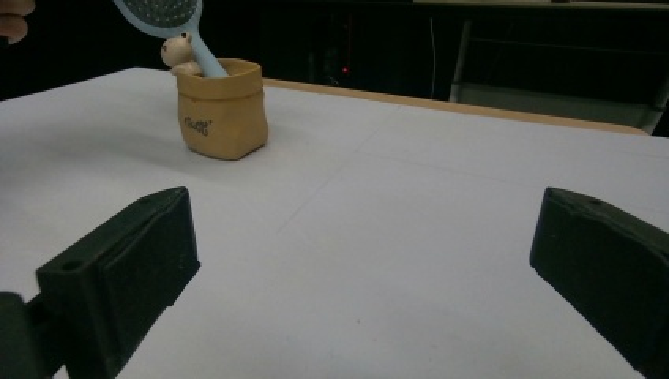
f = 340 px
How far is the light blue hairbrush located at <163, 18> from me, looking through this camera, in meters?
0.31 m
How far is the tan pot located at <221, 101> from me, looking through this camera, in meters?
0.28 m
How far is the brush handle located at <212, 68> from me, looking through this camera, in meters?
0.30 m
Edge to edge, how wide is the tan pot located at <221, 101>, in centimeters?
8 cm
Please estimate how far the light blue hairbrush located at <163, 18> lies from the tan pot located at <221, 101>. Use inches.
4 in
